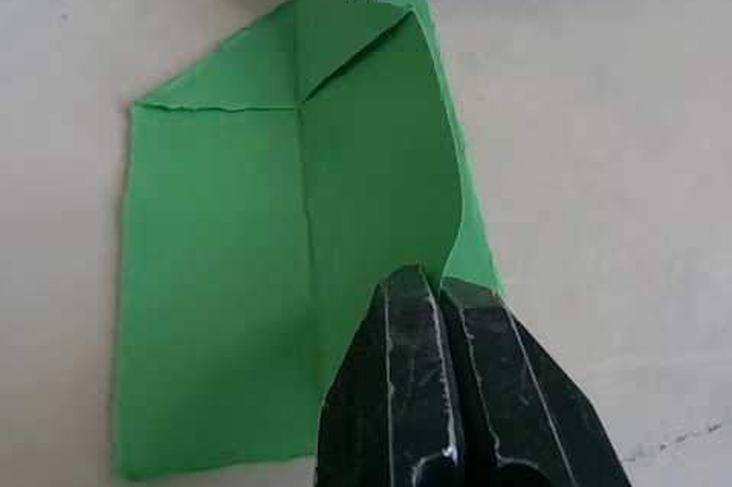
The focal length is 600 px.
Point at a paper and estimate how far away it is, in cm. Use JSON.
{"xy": [297, 165], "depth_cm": 13.1}
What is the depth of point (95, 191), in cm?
11.9
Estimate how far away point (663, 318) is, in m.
0.124
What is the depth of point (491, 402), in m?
0.064
